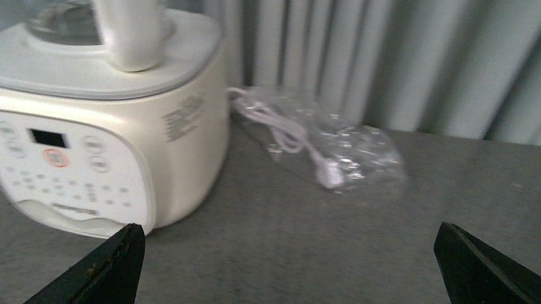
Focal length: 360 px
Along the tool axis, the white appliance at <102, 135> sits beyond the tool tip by sixteen centimetres.
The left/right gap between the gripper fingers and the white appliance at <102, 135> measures twelve centimetres left.
